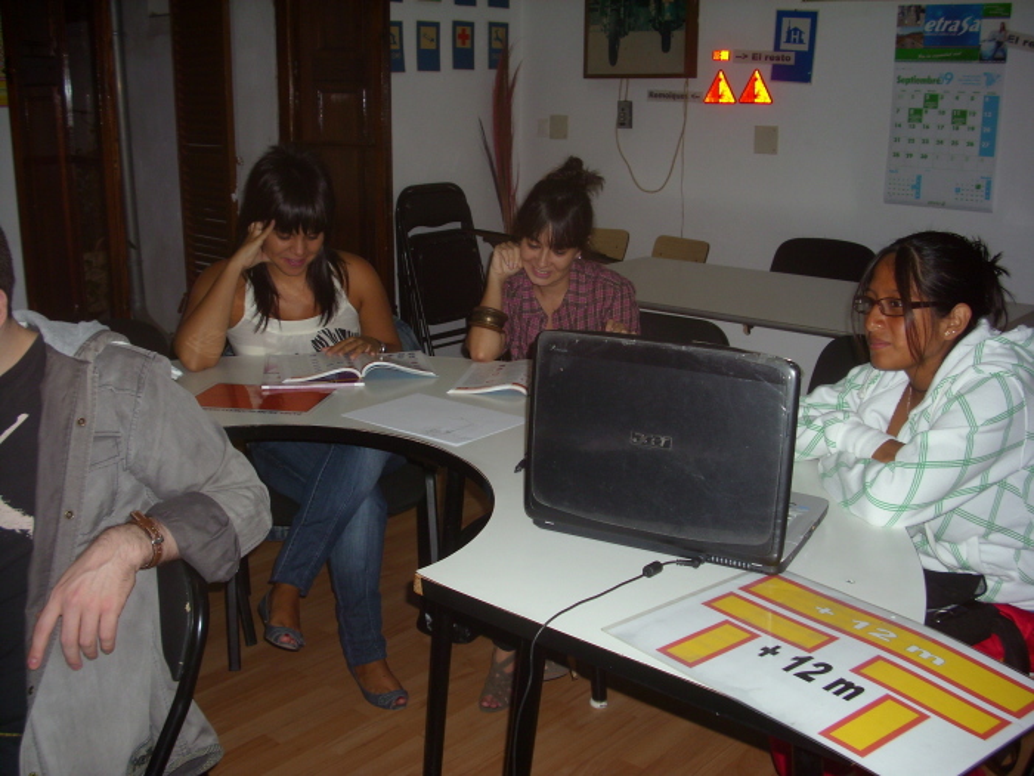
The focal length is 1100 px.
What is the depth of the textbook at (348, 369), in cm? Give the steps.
Edges: (262, 373), (431, 365)
Actual size ≈ 36.9 cm
Apparent size = √((431 - 262)² + (373 - 365)²) = 169 px
Depth = focal length · actual size / apparent size = 1100 · 36.9 / 169 = 240.2 cm
